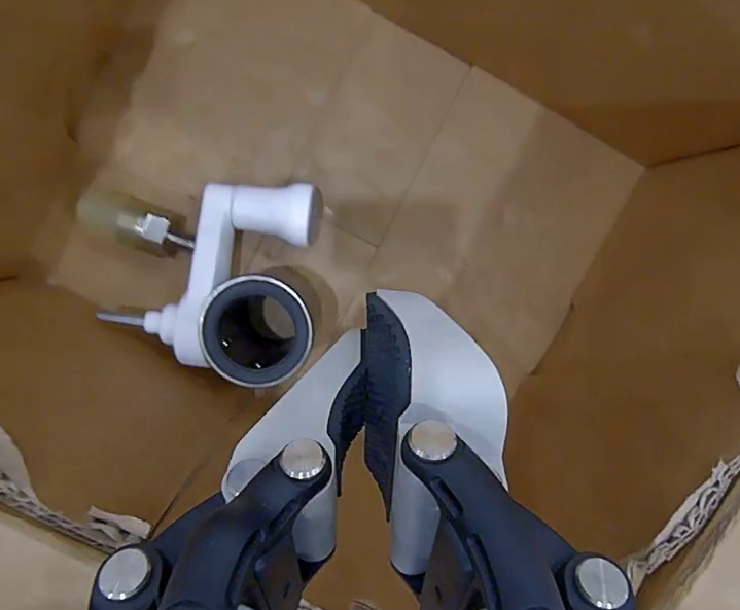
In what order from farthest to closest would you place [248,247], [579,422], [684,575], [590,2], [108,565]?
1. [248,247]
2. [579,422]
3. [590,2]
4. [684,575]
5. [108,565]

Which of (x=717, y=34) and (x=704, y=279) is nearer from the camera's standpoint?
(x=717, y=34)

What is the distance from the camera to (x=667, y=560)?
148mm

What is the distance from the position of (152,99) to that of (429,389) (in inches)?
9.97

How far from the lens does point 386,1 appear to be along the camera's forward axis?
0.822ft

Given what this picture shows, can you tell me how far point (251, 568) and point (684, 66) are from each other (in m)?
0.210

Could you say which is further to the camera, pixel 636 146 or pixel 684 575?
pixel 636 146

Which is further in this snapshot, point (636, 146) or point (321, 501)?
point (636, 146)

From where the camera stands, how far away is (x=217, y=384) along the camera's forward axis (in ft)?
0.900

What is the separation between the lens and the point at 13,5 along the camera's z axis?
19.2cm

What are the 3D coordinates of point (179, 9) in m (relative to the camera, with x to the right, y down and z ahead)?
(-0.104, -0.156, 0.266)

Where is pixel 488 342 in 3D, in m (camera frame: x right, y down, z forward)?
(0.066, 0.024, 0.290)

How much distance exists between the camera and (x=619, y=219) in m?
0.278

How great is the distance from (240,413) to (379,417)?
0.567ft

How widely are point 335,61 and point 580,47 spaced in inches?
5.13

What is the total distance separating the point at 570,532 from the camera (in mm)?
192

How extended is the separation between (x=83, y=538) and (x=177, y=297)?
16.3 centimetres

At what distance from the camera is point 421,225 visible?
0.923 feet

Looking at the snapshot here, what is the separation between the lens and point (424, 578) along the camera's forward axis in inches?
3.43

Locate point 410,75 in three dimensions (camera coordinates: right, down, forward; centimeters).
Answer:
(1.9, -12.4, 27.2)

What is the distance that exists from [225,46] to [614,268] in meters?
0.239

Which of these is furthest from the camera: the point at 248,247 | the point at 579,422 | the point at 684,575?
the point at 248,247

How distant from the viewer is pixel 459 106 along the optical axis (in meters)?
0.273
